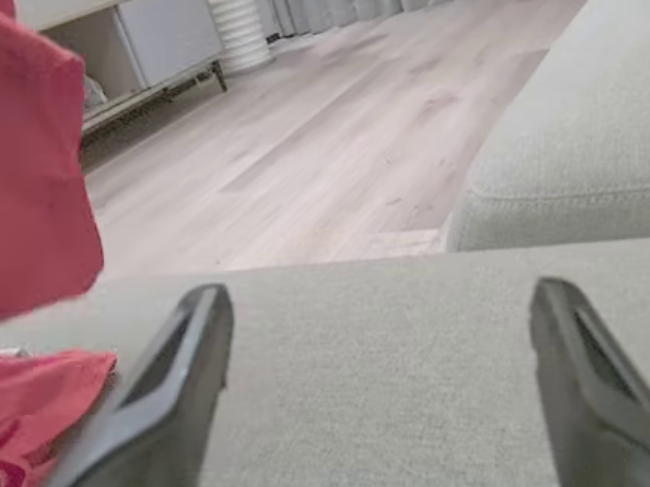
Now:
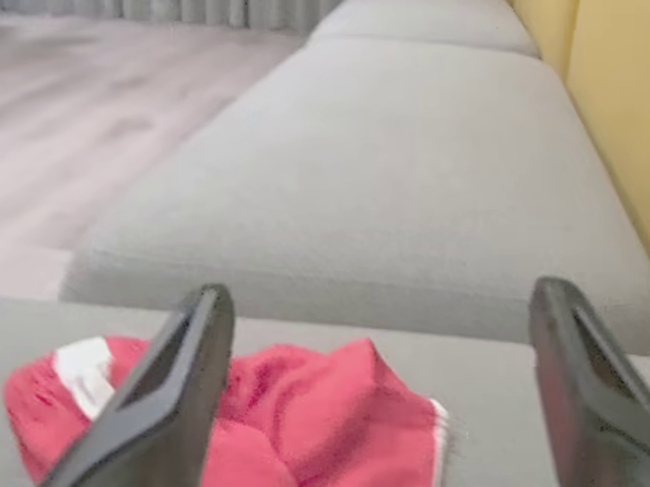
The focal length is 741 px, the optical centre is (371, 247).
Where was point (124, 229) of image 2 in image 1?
[508, 169]
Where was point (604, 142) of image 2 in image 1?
out of view
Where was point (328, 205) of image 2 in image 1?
out of view
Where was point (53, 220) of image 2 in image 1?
[391, 204]
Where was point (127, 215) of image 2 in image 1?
[505, 155]
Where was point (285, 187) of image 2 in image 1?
out of view
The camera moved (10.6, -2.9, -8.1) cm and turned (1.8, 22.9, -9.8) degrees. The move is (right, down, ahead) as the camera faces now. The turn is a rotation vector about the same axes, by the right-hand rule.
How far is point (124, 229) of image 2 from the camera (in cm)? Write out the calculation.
In image 1: (508, 169)
Lens distortion: small
Corrected for the turn = (508, 169) rotated by (-1.8, -22.9, 9.8) degrees = (219, 191)
Shift in x = 219 - 124 = 95 px
Pixels from centre = 219 - 371 = -152 px
Depth = (focal length × move right - pixels from centre × move ahead) / shift = (741 × 10.6 - (-152) × (-8.1)) / 95 = (7854.6 - 1231.2) / 95 = 6623.4 / 95 = 69.7 cm
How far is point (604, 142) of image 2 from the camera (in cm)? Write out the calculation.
In image 1: out of view, so can't triangulate
Depth by eye ≈ 114.4 cm
